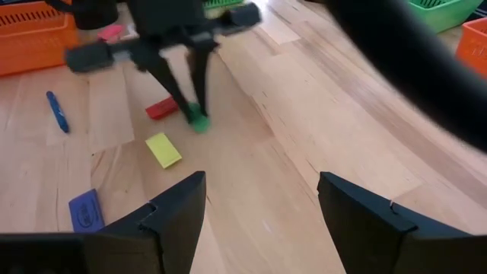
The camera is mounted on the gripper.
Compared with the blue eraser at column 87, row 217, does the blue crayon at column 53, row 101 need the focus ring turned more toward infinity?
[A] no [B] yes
[B] yes
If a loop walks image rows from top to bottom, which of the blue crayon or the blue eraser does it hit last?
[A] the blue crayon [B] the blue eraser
[B] the blue eraser
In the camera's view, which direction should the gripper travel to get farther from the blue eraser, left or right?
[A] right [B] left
[A] right
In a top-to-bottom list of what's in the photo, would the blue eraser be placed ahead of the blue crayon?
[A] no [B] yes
[A] no
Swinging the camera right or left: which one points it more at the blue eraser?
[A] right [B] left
[B] left
